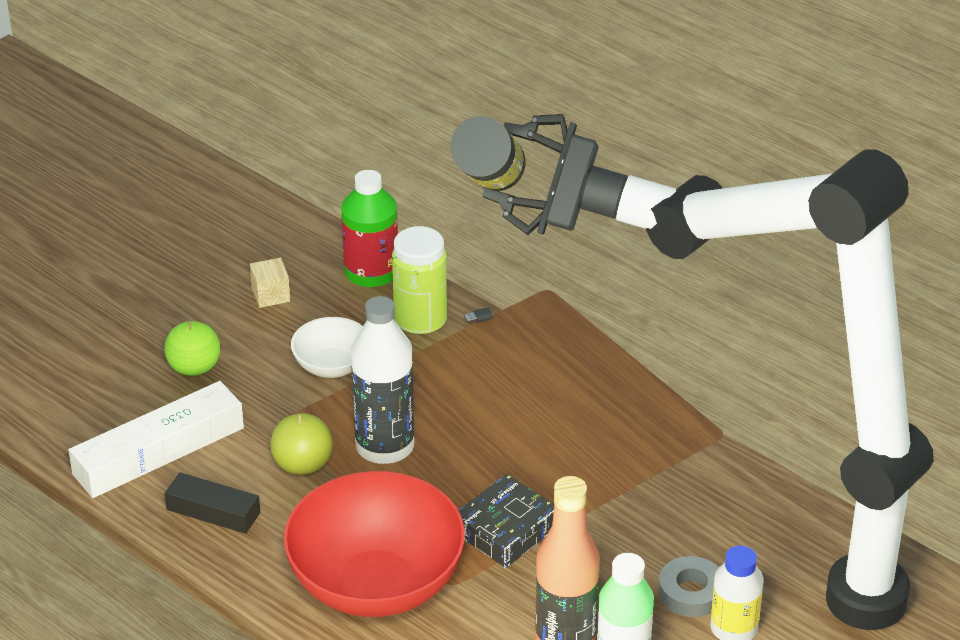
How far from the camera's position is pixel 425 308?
2706 millimetres

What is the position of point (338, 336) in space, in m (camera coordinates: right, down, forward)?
(-0.160, 0.019, 2.716)

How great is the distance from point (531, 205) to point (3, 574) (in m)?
1.52

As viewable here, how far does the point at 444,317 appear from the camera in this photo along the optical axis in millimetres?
2737

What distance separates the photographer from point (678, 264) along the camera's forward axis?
4.22 metres

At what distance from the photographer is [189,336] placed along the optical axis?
8.697 feet

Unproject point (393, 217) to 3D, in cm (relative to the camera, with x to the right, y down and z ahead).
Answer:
(-9.9, -11.8, 275.7)

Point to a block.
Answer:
(212, 502)

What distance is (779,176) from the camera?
4419mm

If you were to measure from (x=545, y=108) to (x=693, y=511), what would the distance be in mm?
2148

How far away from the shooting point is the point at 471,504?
2490mm

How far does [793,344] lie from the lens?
4.06 metres

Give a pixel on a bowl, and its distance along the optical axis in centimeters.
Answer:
[325, 346], 271.4 centimeters

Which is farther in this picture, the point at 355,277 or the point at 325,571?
the point at 355,277

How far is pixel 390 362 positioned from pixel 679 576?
1.211 feet

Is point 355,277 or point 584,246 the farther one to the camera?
point 584,246

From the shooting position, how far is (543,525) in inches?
97.53

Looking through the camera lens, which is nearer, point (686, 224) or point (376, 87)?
point (686, 224)

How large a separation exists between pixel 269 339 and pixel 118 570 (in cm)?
105.1
